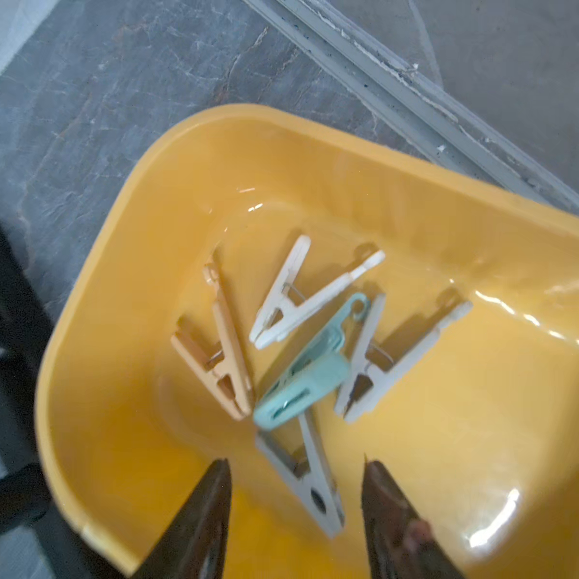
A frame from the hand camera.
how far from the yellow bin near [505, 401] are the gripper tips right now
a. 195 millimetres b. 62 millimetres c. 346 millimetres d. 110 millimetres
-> d
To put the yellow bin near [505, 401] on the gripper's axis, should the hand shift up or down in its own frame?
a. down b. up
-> a
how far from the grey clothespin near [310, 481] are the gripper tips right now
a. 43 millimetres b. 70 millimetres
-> b
